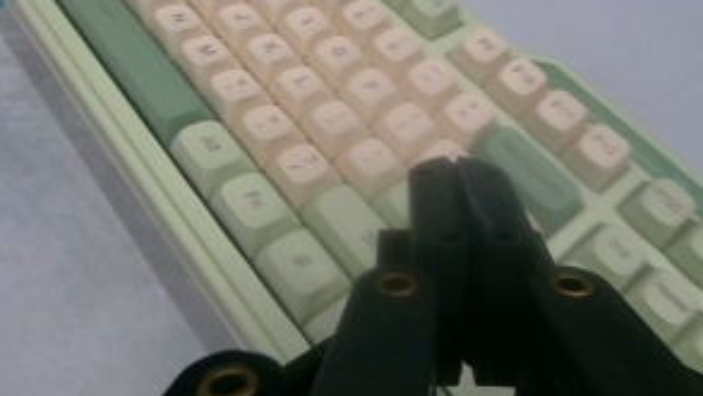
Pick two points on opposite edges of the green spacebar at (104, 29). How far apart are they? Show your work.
Actual span ≈ 1.6 cm
Endpoints: (90, 40), (128, 11)
Span in the image = sqrt((128 - 90)^2 + (40 - 11)^2) = 48 px
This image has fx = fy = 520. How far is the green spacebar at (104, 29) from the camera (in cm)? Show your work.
Distance = focal length * actual span / span in the image = 520 * 1.6 / 48 = 17.3 cm
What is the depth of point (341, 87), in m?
0.180
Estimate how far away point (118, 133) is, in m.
0.162
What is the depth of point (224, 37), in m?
0.186
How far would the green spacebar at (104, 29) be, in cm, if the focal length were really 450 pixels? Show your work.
Distance = focal length * actual span / span in the image = 450 * 1.6 / 48 = 15.0 cm
